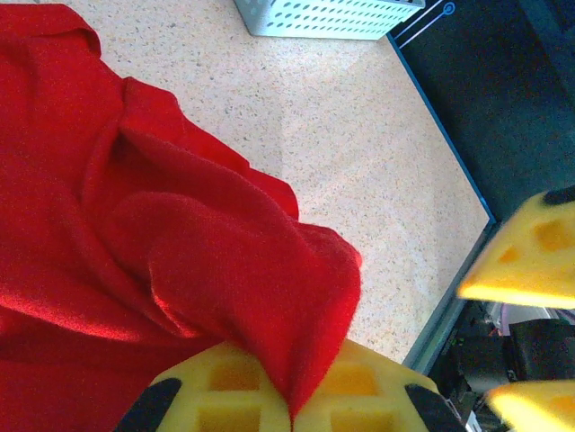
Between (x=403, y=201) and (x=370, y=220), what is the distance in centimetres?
8.1

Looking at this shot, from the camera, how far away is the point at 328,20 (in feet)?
1.387

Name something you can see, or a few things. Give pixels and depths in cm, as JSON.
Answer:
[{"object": "t-shirt", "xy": [135, 225], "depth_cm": 16.7}, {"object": "basket", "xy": [323, 16], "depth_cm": 41.1}]

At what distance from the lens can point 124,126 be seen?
8.94 inches

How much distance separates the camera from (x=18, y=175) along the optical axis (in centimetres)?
18.9

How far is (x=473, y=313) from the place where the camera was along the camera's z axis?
1.573 feet

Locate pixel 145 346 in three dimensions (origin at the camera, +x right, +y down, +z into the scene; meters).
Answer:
(-0.071, 0.065, 0.173)

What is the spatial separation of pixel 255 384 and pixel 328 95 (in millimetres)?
421

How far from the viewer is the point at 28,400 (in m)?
0.161

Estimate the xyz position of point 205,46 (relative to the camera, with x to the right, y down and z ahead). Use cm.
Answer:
(-8.3, -17.0, 35.0)

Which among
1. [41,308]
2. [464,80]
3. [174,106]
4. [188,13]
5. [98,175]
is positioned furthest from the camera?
[464,80]

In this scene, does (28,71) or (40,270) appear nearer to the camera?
(40,270)

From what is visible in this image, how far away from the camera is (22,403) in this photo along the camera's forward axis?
0.526ft

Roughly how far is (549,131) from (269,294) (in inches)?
24.39

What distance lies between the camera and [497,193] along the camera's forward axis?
614mm

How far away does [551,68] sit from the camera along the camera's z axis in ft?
1.624

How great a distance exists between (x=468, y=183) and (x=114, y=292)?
0.593 meters

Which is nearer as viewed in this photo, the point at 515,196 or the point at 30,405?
the point at 30,405
